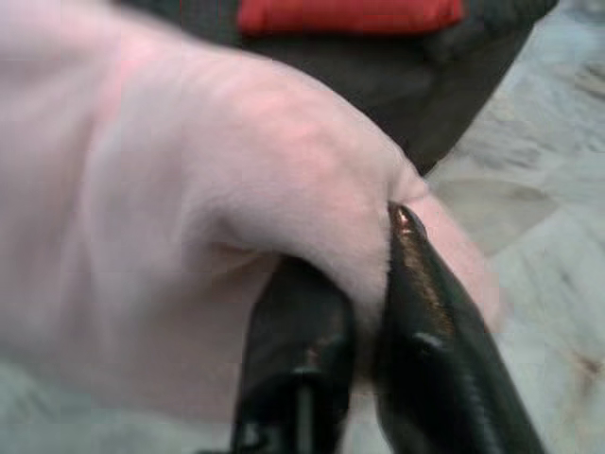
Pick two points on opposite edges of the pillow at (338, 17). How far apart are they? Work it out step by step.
Actual span ≈ 39.4 cm
Opposite edges: (238, 17), (461, 17)
Span in the image = 461 − 238 = 223 px
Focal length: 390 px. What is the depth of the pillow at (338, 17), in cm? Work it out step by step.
Depth = focal length × actual span / span in the image = 390 × 39.4 / 223 = 68.9 cm
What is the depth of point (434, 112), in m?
0.839
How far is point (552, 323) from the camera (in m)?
0.870
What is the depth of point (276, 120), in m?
0.065
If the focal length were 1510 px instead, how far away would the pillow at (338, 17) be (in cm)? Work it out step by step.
Depth = focal length × actual span / span in the image = 1510 × 39.4 / 223 = 266.8 cm
